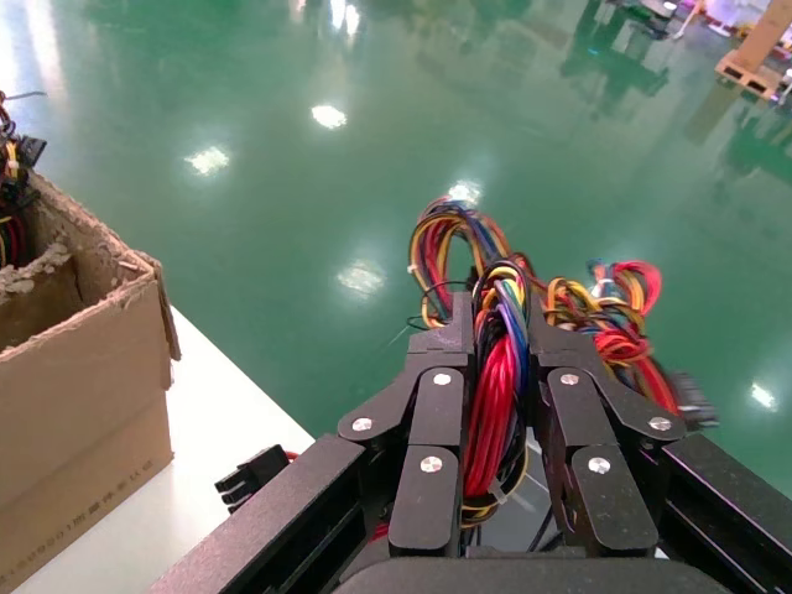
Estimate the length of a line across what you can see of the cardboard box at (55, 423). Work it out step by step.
Physical size: about 29.9 cm
Endpoints: (55, 188), (55, 553)
Apparent size = 553 - 188 = 365 px
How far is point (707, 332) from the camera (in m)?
2.088
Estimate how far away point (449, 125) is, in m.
2.610
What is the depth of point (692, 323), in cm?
210.3
